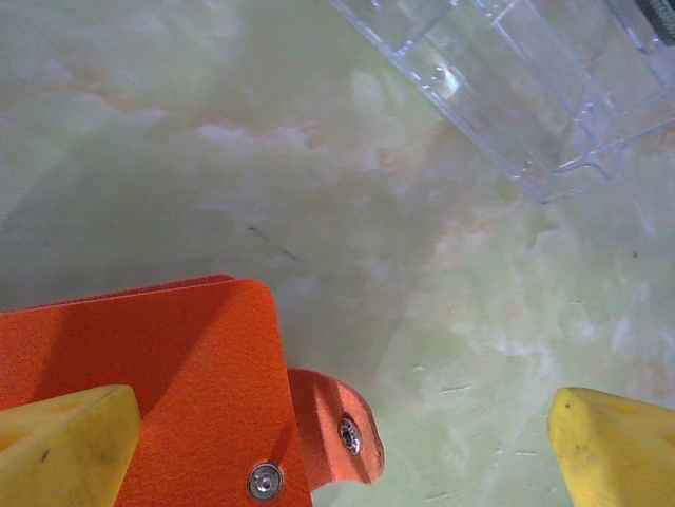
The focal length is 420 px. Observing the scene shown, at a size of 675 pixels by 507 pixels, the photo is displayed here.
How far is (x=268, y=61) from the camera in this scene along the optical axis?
136 millimetres

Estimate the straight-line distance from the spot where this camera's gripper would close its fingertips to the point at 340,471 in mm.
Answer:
40

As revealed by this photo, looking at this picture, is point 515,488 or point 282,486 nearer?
point 282,486

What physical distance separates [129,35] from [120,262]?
6.5cm

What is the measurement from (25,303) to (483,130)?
176 mm

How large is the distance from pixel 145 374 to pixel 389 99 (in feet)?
0.413

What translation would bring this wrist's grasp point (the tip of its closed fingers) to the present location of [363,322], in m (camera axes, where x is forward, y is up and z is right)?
(0.048, 0.006, 0.008)

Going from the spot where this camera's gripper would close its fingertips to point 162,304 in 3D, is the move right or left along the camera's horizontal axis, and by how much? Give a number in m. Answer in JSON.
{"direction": "left", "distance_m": 0.043}

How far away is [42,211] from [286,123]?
74 mm

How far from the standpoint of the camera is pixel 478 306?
17.0 centimetres

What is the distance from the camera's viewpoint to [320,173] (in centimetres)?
14.1

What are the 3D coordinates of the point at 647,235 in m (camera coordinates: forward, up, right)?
(0.242, 0.011, 0.183)

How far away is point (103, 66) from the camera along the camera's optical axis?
113 mm

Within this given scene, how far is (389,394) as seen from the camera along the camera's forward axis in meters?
0.146

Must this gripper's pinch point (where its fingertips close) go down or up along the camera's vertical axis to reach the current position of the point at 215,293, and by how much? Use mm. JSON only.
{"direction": "up", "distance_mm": 20}

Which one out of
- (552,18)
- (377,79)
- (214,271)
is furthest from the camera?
(552,18)

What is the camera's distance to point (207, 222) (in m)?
0.122

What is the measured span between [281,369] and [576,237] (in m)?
0.173

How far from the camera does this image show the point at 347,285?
142 mm

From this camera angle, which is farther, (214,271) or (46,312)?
(214,271)

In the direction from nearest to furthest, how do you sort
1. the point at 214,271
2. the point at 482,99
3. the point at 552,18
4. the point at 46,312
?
the point at 46,312 < the point at 214,271 < the point at 482,99 < the point at 552,18

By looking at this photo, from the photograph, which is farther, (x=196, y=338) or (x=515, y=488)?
(x=515, y=488)

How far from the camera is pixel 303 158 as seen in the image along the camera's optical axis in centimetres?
13.9

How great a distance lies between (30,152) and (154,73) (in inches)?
1.55

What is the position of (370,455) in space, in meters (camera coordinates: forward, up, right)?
(0.116, -0.057, 0.009)

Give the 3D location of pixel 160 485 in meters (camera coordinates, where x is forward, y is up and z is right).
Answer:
(0.094, -0.053, -0.040)

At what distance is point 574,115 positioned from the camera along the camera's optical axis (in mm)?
218
